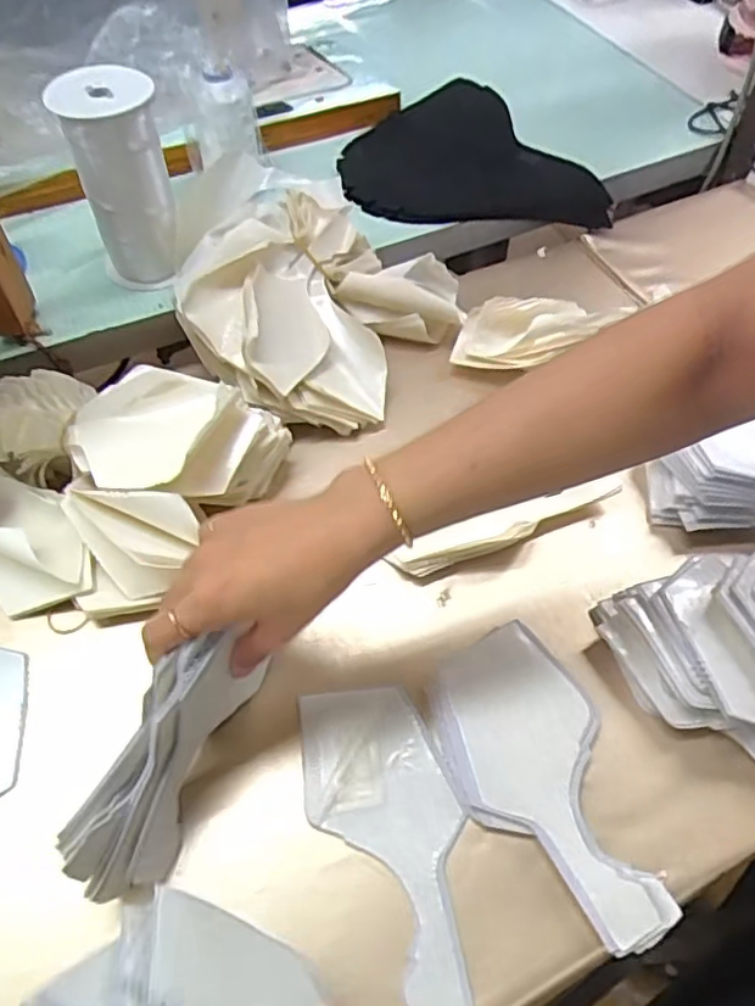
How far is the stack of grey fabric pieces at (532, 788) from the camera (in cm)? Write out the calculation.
Opposite edges: (471, 643), (627, 956)
Actual span ≈ 21.4 cm
Span in the image = sqrt((627 - 471)^2 + (956 - 643)^2) = 350 px
Focal length ≈ 710 px
Depth = focal length * actual span / span in the image = 710 * 21.4 / 350 = 43.4 cm
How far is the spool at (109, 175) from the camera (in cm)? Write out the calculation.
Opposite edges: (81, 66), (170, 279)
Actual span ≈ 19.4 cm
Span in the image = sqrt((170 - 81)^2 + (279 - 66)^2) = 231 px
Depth = focal length * actual span / span in the image = 710 * 19.4 / 231 = 59.6 cm
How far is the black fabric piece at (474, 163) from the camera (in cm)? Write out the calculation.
Opposite edges: (338, 175), (603, 184)
Actual span ≈ 28.7 cm
Span in the image = sqrt((603 - 338)^2 + (184 - 175)^2) = 265 px
Depth = focal length * actual span / span in the image = 710 * 28.7 / 265 = 76.9 cm
